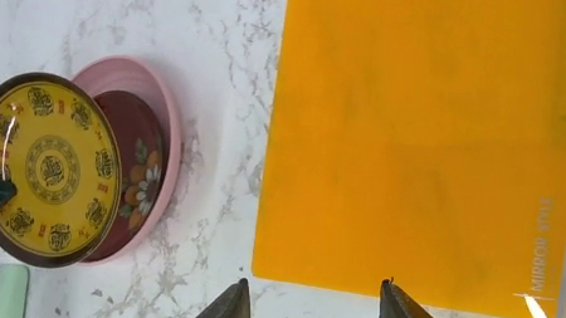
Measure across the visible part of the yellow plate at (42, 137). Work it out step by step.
Physical span ≈ 15.1 cm
Edges: (14, 77), (77, 260)
Span in pixels = √((77 - 14)² + (260 - 77)²) = 194 px
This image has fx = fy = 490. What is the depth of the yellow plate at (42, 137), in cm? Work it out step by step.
Distance = focal length · physical span / span in pixels = 490 · 15.1 / 194 = 38.1 cm
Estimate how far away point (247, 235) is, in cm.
39.4
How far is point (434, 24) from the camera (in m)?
0.329
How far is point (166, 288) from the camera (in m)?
0.428
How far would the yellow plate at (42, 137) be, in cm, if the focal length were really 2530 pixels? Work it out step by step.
Distance = focal length · physical span / span in pixels = 2530 · 15.1 / 194 = 196.9 cm
